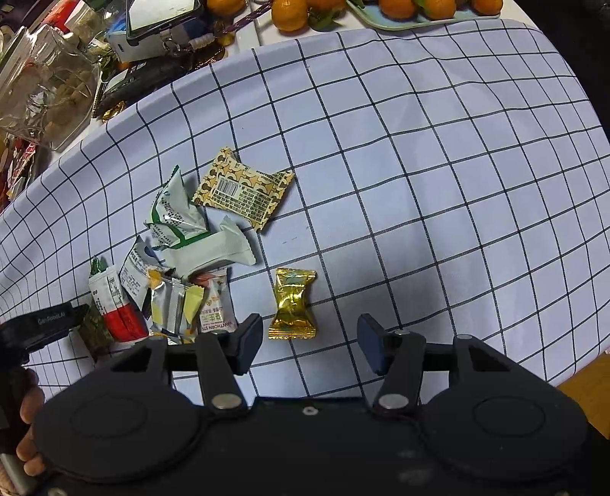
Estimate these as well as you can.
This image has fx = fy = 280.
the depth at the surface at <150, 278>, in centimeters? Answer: 20.3 centimeters from the camera.
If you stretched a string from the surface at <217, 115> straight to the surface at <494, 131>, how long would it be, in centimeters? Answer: 25.5 centimeters
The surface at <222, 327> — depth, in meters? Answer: The camera is 0.202 meters from the surface at <222, 327>.
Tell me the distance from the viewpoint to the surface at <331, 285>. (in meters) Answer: It's roughly 0.209 meters from the lens.
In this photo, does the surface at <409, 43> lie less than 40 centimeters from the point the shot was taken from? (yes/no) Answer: yes
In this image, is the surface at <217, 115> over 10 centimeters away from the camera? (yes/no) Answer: yes
